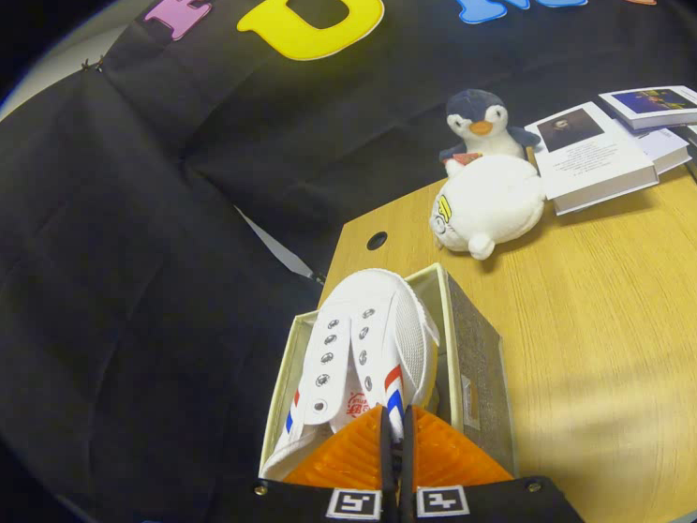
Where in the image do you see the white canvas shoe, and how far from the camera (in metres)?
(364, 351), 0.155 metres

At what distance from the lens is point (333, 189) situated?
2.911 ft

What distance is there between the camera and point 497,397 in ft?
0.794

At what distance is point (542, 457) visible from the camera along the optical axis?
0.652 feet

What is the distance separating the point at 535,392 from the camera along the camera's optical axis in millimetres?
260

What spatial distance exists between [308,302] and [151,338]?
0.555 meters

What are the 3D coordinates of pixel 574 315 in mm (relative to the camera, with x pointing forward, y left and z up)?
(283, -261, -68)

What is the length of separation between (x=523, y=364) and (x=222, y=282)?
818mm

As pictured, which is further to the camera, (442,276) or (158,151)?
(158,151)

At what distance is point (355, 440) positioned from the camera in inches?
3.97

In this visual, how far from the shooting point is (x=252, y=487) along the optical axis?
6.3 cm

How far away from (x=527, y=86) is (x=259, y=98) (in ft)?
2.195

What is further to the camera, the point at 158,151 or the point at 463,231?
the point at 158,151

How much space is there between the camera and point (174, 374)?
68.2 centimetres

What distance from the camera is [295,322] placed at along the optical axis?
353mm

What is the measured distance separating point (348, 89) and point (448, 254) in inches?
20.78

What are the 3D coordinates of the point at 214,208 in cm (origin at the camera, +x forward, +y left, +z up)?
(91.4, 43.5, 19.9)

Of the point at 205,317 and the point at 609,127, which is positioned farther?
the point at 205,317
